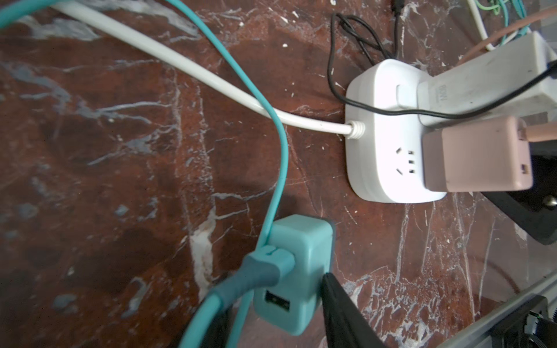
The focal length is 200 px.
If you listed the objects in the order a Hebrew reader scans a line, which comes last, the white socket or the pink plug at (476, 157)? The white socket
Seen from the camera, in which direction would pushing the white socket sideways first bring it nearer to the pink plug at (476, 157): right or left? Right
In a depth visualization where nearer surfaces are drawn brighter, which would appear darker, the teal plug at (298, 271) or the white socket? The white socket
Dragging both straight at the camera, does the white socket reach it after the teal plug at (298, 271)? Yes
